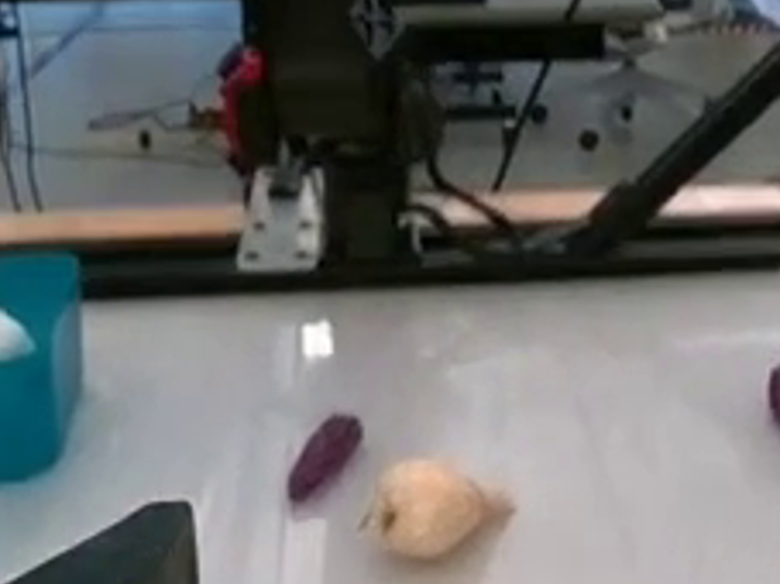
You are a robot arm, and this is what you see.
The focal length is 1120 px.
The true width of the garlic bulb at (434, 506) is 1.7 in.
